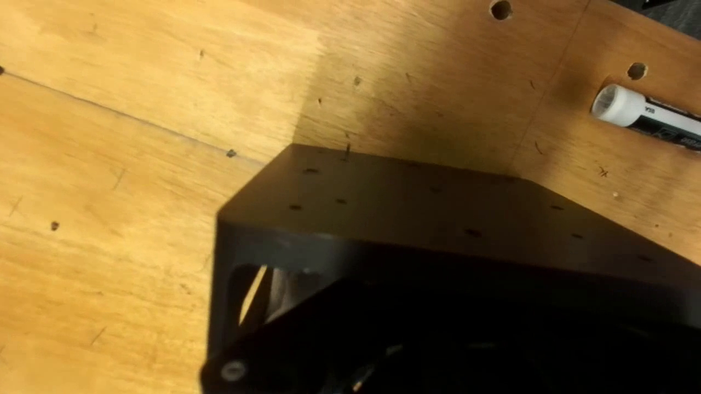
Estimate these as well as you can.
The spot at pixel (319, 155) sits 20.7 centimetres from the camera.
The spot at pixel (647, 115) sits 20.1 centimetres from the camera.
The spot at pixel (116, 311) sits 24.8 centimetres from the camera.
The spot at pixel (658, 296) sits 9.4 centimetres from the camera.
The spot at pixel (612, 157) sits 22.5 centimetres from the camera.
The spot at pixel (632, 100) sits 20.0 centimetres from the camera.
